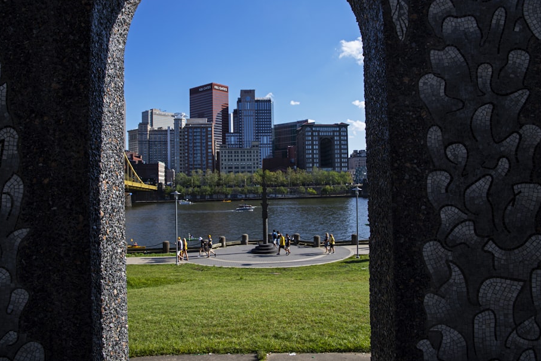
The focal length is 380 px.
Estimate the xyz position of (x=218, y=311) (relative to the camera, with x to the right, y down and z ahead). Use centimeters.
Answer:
(-97, 244, 701)

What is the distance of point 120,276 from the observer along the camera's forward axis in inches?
140

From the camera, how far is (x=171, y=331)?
5.83 meters

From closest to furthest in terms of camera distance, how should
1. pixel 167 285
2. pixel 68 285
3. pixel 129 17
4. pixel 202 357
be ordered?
1. pixel 68 285
2. pixel 129 17
3. pixel 202 357
4. pixel 167 285

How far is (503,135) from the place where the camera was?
3163 mm

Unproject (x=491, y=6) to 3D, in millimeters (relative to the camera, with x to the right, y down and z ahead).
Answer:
(1868, -1474, 3183)

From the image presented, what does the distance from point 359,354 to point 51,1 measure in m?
5.15

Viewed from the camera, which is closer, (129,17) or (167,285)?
(129,17)

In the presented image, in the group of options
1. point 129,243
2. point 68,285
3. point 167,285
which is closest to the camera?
point 68,285

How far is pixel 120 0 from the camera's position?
3601 mm

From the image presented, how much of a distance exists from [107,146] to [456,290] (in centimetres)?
329

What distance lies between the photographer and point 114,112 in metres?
3.62

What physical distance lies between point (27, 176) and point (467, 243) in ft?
12.2

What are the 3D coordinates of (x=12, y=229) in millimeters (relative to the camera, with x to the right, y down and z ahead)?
(-2157, 406, 3111)

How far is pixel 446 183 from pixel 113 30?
3.35m

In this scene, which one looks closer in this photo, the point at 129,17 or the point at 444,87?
the point at 444,87

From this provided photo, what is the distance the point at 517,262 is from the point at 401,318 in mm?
1062

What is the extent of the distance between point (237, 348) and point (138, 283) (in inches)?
312

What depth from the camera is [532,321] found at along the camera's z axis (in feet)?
10.3

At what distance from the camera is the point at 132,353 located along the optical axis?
5008 mm

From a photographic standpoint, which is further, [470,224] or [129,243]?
[129,243]

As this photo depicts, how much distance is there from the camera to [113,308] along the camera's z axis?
11.1ft

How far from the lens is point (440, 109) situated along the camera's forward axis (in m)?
3.18
